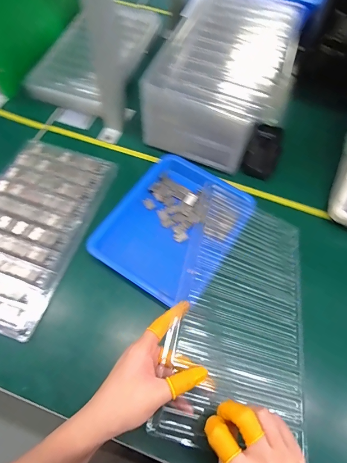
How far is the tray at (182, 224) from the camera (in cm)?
47.2
